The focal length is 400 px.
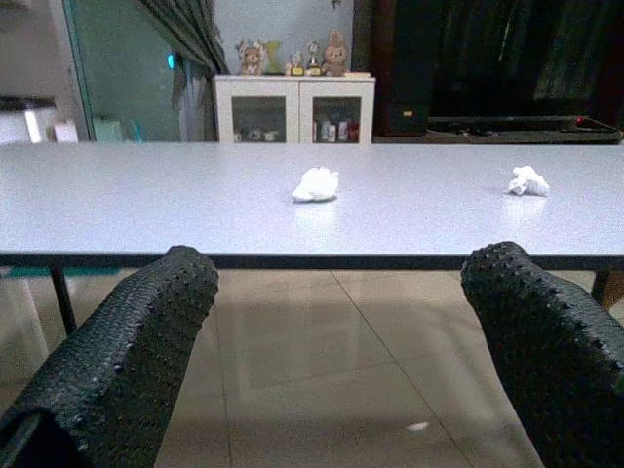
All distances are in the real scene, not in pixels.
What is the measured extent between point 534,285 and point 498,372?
2.5 centimetres

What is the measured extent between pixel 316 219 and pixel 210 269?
0.36m

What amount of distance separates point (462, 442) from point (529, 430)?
99.9 centimetres

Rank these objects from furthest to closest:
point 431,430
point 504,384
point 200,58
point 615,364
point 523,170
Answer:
point 200,58 → point 431,430 → point 523,170 → point 504,384 → point 615,364

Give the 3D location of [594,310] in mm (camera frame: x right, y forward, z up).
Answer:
(49, 68, -14)

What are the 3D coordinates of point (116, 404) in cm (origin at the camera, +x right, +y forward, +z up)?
(-3.0, 6.0, -2.7)

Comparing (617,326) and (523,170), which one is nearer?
(617,326)

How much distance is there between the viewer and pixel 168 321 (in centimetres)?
7.5

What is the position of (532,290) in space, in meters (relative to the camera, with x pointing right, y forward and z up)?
(0.043, 0.077, -0.012)

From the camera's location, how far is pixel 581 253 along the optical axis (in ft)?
1.28

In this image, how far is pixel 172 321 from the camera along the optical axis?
76 mm

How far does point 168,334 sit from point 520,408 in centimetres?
7.2

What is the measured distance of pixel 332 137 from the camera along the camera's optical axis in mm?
1516

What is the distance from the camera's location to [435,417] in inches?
38.24

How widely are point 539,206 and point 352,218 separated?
259 millimetres

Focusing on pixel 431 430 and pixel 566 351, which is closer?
pixel 566 351

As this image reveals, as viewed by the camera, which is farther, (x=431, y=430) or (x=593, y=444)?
(x=431, y=430)

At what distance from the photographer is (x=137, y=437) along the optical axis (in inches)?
2.52

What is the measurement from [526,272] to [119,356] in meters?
0.08

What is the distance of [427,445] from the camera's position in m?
0.90

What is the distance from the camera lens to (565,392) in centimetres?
6.6

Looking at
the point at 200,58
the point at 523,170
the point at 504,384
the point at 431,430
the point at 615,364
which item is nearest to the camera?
the point at 615,364

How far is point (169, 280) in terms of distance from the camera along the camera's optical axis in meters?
0.08
